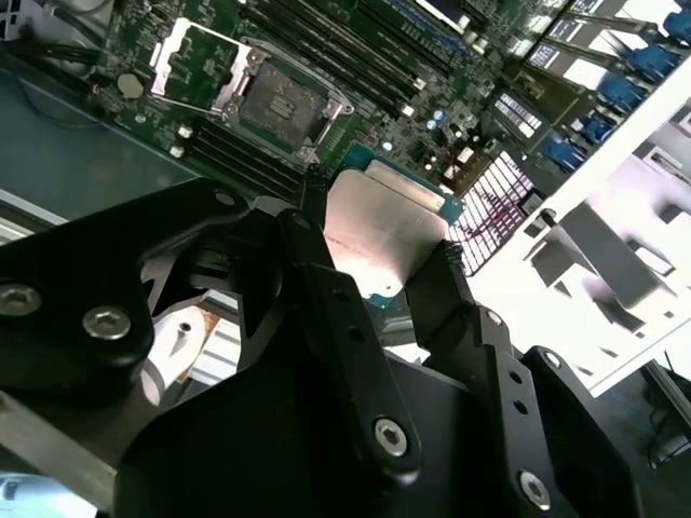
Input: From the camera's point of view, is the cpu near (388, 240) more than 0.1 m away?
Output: Yes.
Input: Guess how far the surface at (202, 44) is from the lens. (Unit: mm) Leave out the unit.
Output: 333
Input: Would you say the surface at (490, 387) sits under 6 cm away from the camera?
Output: No.
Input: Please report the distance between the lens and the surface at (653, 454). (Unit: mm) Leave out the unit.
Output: 2004
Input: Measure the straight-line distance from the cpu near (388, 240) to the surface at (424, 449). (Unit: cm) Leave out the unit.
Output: 8.8
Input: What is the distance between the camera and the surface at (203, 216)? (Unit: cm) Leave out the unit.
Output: 9.6
